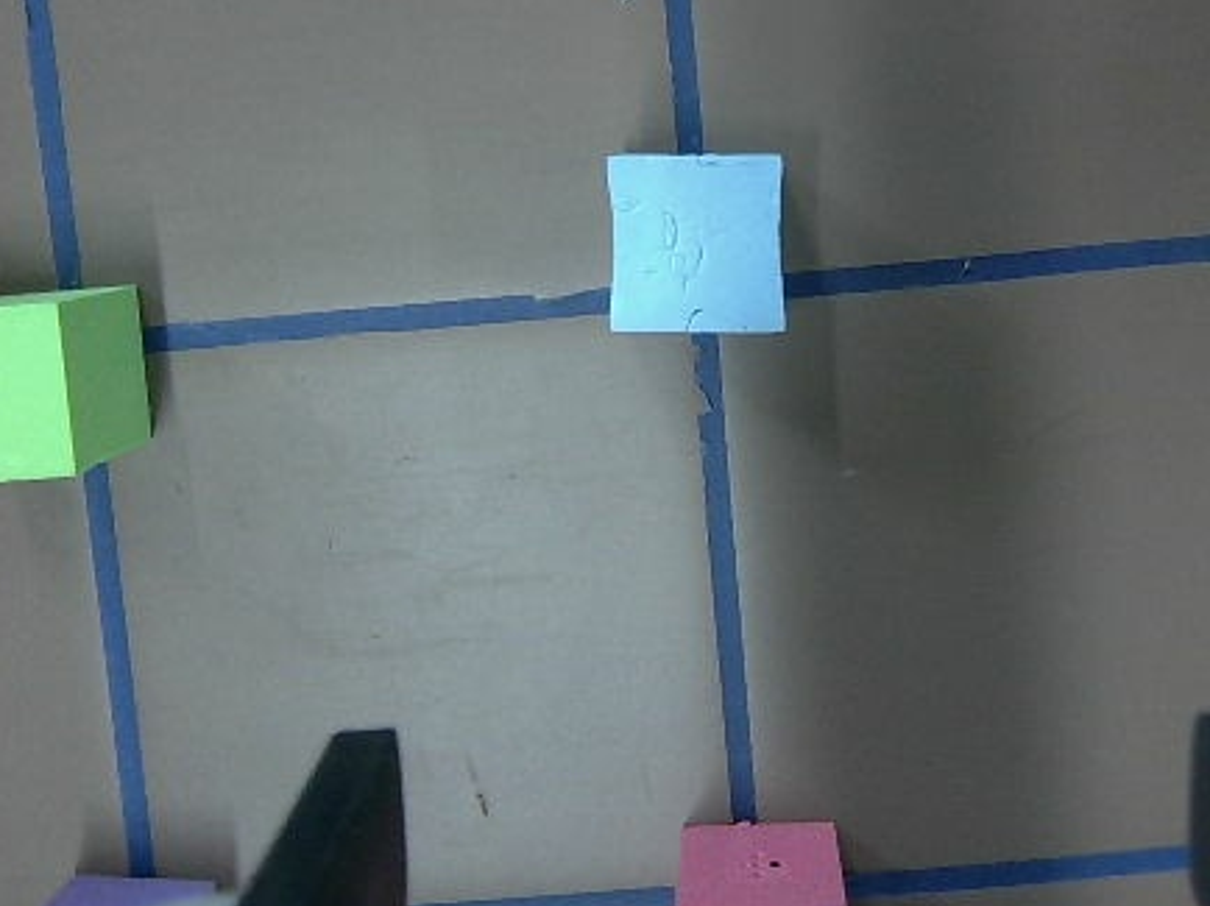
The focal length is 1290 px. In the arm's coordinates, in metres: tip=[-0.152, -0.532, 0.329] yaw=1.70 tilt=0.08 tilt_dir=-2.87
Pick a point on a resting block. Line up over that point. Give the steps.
Resting block: at (15, 386)
Going straight down, the gripper lands at: (738, 407)
Offset right in the picture ≈ -0.245 m
Offset up in the picture ≈ 0.021 m
Picture right, in the arm's axes = (cos(yaw), sin(yaw)) = (cos(1.70), sin(1.70)) = (-0.129, 0.992)
Picture up, in the arm's axes = (-sin(yaw), cos(yaw)) = (-0.992, -0.129)
Move = offset right × picture right + offset up × picture up = -0.245 × (-0.129, 0.992) + 0.021 × (-0.992, -0.129) = (0.011, -0.246) m
Goal = tip + move = (-0.152, -0.532) + (0.011, -0.246) = (-0.141, -0.778) m
Length of the move = √(0.011² + (-0.246)²) = 0.246 m
Lined up already (within 0.02 m)? 0.246 ≥ 0.02, so no
